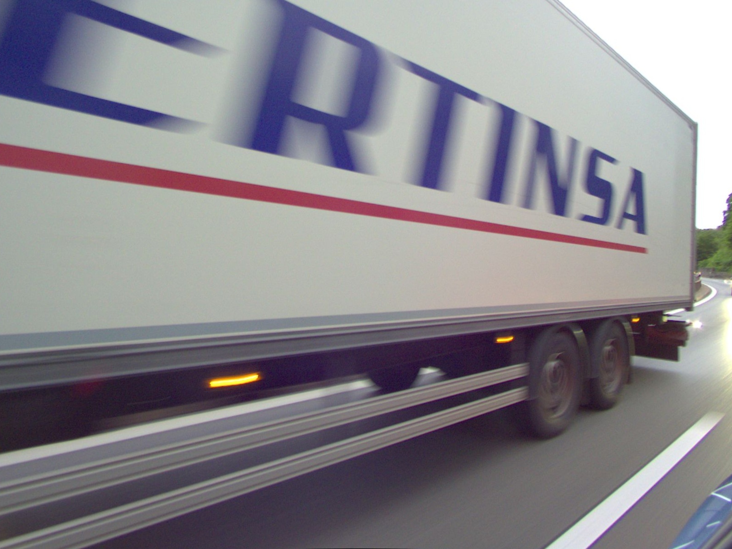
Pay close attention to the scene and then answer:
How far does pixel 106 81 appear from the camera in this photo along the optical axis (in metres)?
1.67

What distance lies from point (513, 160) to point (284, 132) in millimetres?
2090

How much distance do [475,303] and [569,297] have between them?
4.55ft

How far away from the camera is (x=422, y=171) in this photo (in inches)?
115

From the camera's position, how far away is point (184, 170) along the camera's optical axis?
1.88m

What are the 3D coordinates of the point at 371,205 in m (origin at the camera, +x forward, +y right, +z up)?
(2.63, 0.04, 0.38)

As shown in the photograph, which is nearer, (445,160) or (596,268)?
(445,160)

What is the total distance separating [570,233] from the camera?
425 cm

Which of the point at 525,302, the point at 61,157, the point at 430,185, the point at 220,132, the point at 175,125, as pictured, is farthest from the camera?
the point at 525,302

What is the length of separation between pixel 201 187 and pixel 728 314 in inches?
811

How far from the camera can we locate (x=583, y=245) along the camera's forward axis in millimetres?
4468

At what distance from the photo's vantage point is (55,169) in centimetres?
157

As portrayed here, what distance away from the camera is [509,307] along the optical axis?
3.42m

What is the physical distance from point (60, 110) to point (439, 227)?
2.14 metres

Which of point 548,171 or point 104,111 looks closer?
point 104,111

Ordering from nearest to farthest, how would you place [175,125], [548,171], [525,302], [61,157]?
[61,157], [175,125], [525,302], [548,171]

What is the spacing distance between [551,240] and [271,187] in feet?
9.08

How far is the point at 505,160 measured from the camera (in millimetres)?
3508

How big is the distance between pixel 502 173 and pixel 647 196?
3.21 meters

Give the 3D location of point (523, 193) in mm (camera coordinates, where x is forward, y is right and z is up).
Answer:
(3689, 1279, 630)

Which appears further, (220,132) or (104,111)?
(220,132)

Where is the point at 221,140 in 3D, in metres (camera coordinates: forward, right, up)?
(1.98, -0.63, 0.56)

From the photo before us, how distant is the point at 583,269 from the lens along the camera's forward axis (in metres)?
4.46
